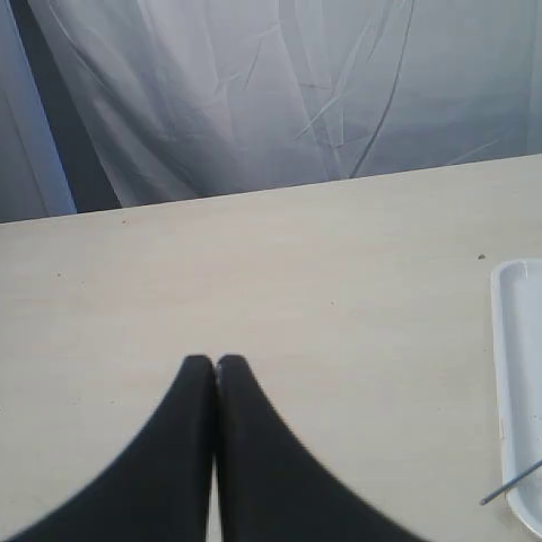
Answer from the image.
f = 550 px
Turned upside down, would this picture show the thin metal skewer near (509, 484) on the gripper's left?
=> yes
From the viewpoint of someone looking out from the camera, is the thin metal skewer near (509, 484) on their left or right?
=> right
